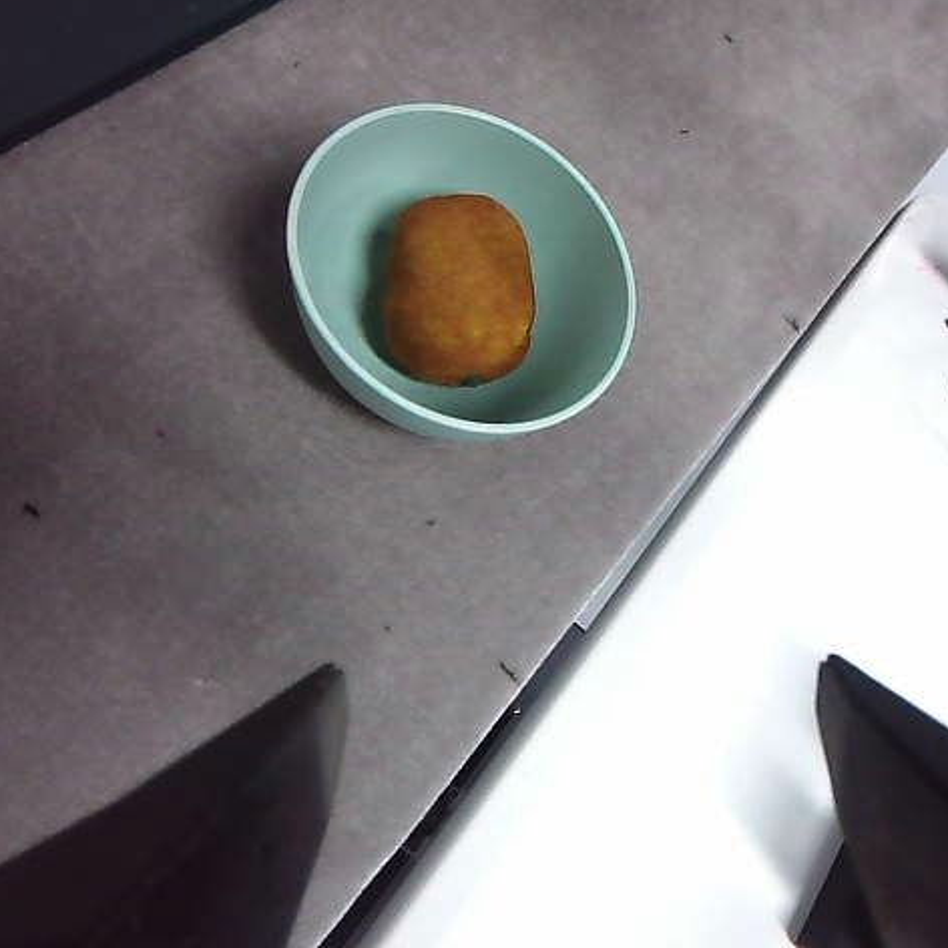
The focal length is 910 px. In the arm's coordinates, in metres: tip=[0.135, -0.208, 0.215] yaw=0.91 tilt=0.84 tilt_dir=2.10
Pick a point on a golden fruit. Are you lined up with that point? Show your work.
Golden fruit: pixel (458, 288)
Going straight down, the gripper lands at: (354, 788)
Offset right in the image ≈ 0.011 m
Offset up in the image ≈ 0.157 m
Image right, in the arm's axes = (cos(yaw), sin(yaw)) = (cos(0.91), sin(0.91)) = (0.614, 0.790)
Image up, in the arm's axes = (-sin(yaw), cos(yaw)) = (-0.790, 0.614)
Move = offset right × image right + offset up × image up = 0.011 × (0.614, 0.790) + 0.157 × (-0.790, 0.614) = (-0.117, 0.105) m
Target = tip + move = (0.135, -0.208) + (-0.117, 0.105) = (0.018, -0.103) m
Length of the move = √((-0.117)² + 0.105²) = 0.157 m
Lined up (within 0.02 m)? 0.157 ≥ 0.02, so no
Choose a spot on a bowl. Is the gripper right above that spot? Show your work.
Bowl: pixel (330, 266)
Going straight down, the gripper lands at: (354, 788)
Offset right in the image ≈ -0.029 m
Offset up in the image ≈ 0.176 m
Image right, in the arm's axes = (cos(yaw), sin(yaw)) = (cos(0.91), sin(0.91)) = (0.614, 0.790)
Image up, in the arm's axes = (-sin(yaw), cos(yaw)) = (-0.790, 0.614)
Move = offset right × image right + offset up × image up = -0.029 × (0.614, 0.790) + 0.176 × (-0.790, 0.614) = (-0.157, 0.085) m
Target = tip + move = (0.135, -0.208) + (-0.157, 0.085) = (-0.022, -0.123) m
Length of the move = √((-0.157)² + 0.085²) = 0.179 m
Lined up (within 0.02 m)? 0.179 ≥ 0.02, so no
